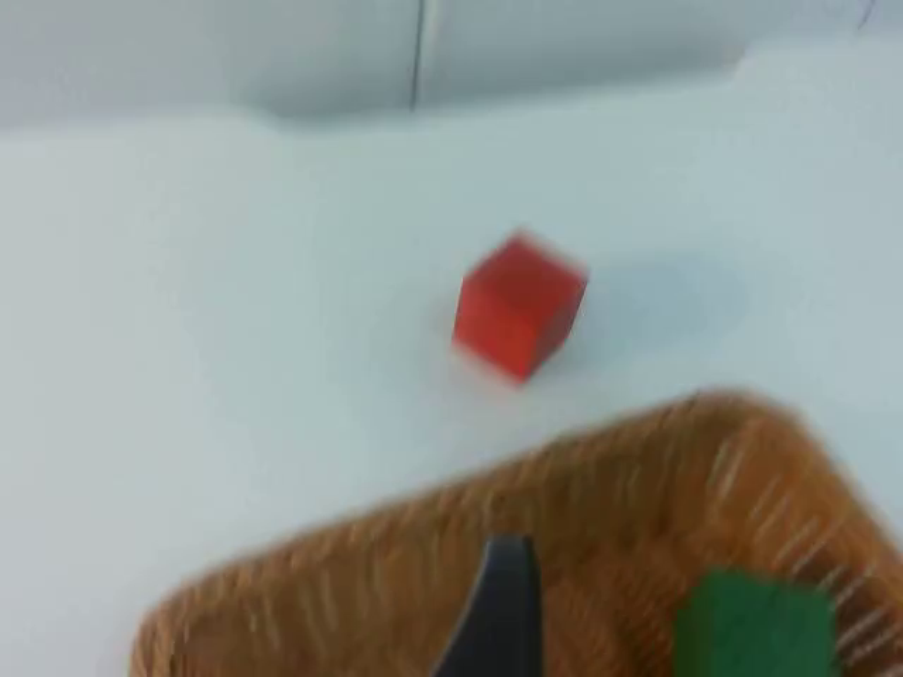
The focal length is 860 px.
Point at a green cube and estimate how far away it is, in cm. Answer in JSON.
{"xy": [741, 626], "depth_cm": 32.9}
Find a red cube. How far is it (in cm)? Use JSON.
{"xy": [522, 296], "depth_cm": 43.9}
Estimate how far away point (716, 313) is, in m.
0.521
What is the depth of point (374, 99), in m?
0.620
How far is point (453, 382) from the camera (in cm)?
46.4
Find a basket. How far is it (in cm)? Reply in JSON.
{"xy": [703, 483], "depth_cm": 40.2}
